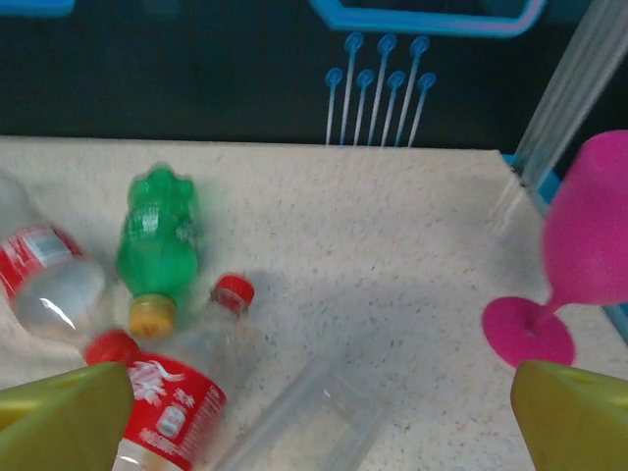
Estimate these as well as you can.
1. Seen through the front of a slide of this image, which side holds the pink goblet, right or left?
right
2. Imagine a barrier running down the right edge of the frame. Which would be nearer to it sideways, the pink goblet or the green bottle seen at (157, 235)?
the pink goblet
